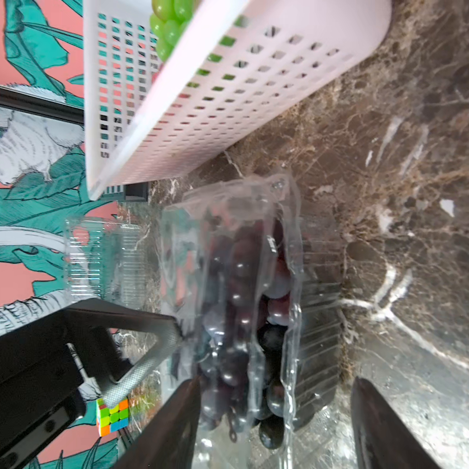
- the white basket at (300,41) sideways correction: right: 1.2 centimetres
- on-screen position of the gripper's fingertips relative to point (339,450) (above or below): above
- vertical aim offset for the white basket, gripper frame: up: 11.0 centimetres
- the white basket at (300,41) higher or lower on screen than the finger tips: higher
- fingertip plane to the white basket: 8.1 centimetres
